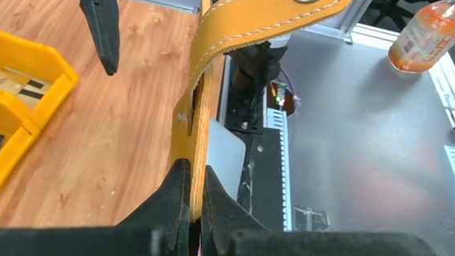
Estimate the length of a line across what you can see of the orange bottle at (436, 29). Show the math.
True size: about 10.4 cm
Opposite edges: (417, 12), (452, 45)
Apparent size = sqrt((452 - 417)^2 + (45 - 12)^2) = 48 px
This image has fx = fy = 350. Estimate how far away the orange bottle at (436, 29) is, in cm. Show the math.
Distance = focal length * true size / apparent size = 350 * 10.4 / 48 = 75.8 cm
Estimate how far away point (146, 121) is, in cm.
60.6
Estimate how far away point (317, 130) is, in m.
0.67
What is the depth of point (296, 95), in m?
0.71
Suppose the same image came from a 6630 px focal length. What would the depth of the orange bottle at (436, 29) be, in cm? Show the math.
Distance = focal length * true size / apparent size = 6630 * 10.4 / 48 = 1436.5 cm
